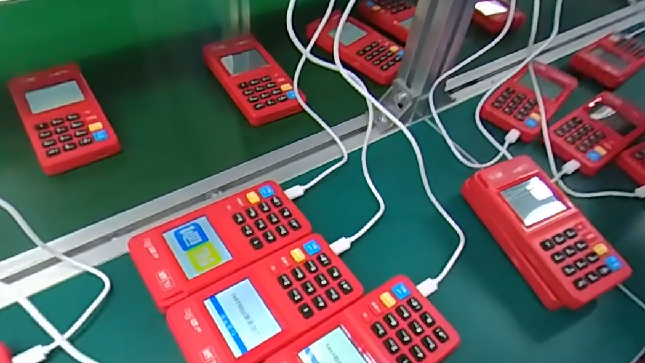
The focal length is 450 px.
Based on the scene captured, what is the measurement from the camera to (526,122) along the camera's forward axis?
511mm

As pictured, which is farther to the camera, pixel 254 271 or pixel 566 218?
pixel 566 218

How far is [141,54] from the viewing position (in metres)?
0.911

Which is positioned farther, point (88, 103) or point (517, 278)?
point (88, 103)

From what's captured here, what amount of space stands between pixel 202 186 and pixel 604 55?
560 millimetres

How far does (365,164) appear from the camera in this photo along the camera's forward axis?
43.4cm

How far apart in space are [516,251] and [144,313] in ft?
1.022

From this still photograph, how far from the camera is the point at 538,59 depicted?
0.610 metres

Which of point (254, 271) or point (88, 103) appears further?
point (88, 103)

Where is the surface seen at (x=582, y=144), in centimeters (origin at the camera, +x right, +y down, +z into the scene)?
(28.8, -4.1, 50.1)

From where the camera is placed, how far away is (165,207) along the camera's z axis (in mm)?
418

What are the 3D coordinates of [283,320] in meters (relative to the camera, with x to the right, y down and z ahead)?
(-0.028, 0.100, 0.327)

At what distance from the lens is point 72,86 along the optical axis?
0.480 metres

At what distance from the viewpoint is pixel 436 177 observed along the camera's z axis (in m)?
0.449

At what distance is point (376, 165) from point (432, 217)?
73mm

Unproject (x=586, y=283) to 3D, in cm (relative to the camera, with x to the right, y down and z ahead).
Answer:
(21.0, 8.1, 36.0)

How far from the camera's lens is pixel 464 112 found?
53.0cm

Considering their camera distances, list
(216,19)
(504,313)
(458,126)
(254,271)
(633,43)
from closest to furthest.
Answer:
1. (254,271)
2. (504,313)
3. (458,126)
4. (633,43)
5. (216,19)

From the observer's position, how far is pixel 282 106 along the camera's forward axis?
1.583 ft

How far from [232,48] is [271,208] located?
0.248 meters

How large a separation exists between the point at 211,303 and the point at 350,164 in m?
0.197

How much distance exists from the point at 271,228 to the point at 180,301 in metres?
0.093

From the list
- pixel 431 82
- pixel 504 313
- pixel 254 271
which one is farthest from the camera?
pixel 431 82
